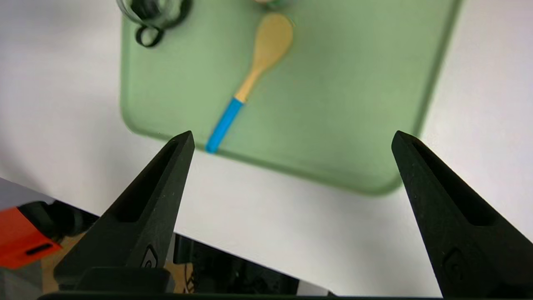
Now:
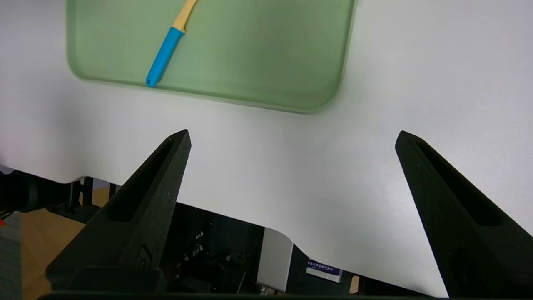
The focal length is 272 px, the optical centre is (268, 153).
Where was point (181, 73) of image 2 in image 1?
[240, 141]
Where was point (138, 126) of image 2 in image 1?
[193, 183]
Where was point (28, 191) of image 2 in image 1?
[74, 218]
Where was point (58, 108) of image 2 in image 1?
[109, 155]
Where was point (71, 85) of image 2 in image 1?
[123, 135]
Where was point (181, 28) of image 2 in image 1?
[243, 100]
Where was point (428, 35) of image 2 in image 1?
[495, 138]
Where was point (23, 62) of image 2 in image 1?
[73, 106]
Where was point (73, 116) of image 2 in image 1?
[125, 164]
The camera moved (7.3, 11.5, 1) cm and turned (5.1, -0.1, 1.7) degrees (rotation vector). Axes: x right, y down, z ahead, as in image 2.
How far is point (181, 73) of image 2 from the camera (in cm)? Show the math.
Match in image 1: (240, 141)
Lens distortion: small
Corrected for the turn = (240, 141) rotated by (-5.1, 0.1, -1.7) degrees = (240, 166)
Disparity in y = 166 - 73 = 93 px
Pixels from centre = 166 - 153 = 13 px
Depth = (focal length × move down - pixels from centre × move ahead) / disparity = (272 × 11.5 - 13 × 1) / 93 = (3128 - 13) / 93 = 3115 / 93 = 33.5 cm
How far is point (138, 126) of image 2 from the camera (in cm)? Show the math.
Match in image 1: (193, 183)
Lens distortion: small
Corrected for the turn = (193, 183) rotated by (-5.1, 0.1, -1.7) degrees = (194, 210)
Disparity in y = 210 - 126 = 84 px
Pixels from centre = 210 - 153 = 57 px
Depth = (focal length × move down - pixels from centre × move ahead) / disparity = (272 × 11.5 - 57 × 1) / 84 = (3128 - 57) / 84 = 3071 / 84 = 36.6 cm
